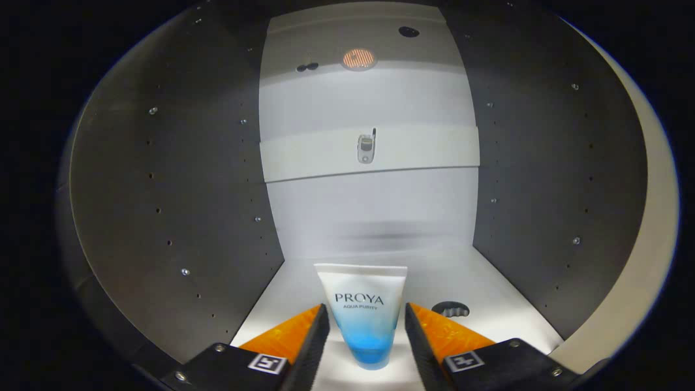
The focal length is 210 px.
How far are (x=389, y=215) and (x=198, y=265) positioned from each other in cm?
27.5

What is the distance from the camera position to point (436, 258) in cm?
30.3

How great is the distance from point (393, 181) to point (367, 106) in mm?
141

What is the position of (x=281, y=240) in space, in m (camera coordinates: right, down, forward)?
(-0.117, 0.088, 0.357)

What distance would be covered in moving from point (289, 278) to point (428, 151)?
12.14 inches

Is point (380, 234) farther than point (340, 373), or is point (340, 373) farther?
point (380, 234)

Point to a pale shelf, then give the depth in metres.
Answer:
(370,149), 0.313 metres

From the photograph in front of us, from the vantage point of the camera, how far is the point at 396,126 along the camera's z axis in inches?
11.89

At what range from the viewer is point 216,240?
20.2cm

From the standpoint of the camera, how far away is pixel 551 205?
0.139 m

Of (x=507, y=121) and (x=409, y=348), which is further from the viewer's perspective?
(x=507, y=121)

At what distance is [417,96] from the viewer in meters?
0.289

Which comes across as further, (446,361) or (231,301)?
(231,301)

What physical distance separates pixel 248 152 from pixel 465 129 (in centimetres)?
33.3

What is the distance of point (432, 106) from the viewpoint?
0.289m

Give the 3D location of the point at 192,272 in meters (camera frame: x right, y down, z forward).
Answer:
(-0.153, 0.077, 0.152)

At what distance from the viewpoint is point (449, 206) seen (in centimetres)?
31.6

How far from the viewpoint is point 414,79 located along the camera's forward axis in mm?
284
